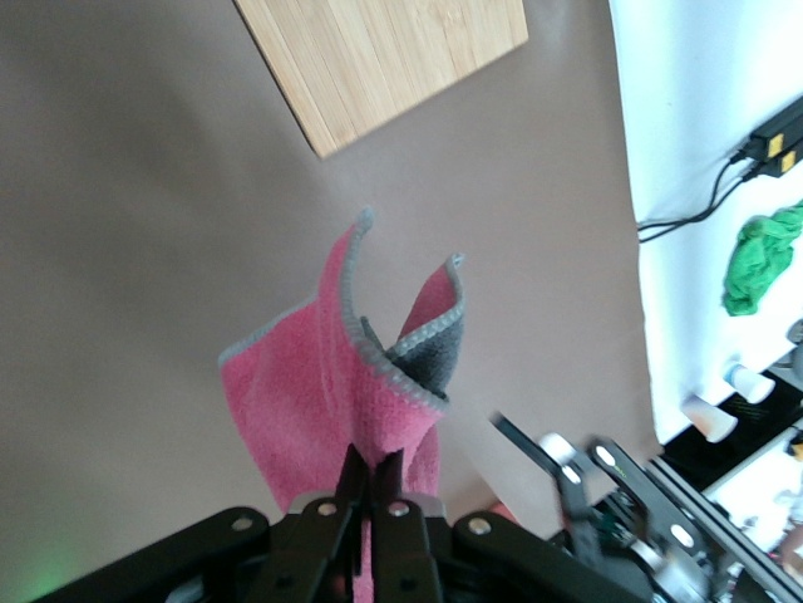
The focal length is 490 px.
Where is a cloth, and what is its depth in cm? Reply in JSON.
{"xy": [762, 256], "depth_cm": 84.9}
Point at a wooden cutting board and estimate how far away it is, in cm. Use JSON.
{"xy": [353, 63], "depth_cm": 42.0}
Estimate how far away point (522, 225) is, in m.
0.612
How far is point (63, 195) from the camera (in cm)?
38.9
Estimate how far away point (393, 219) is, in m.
0.528
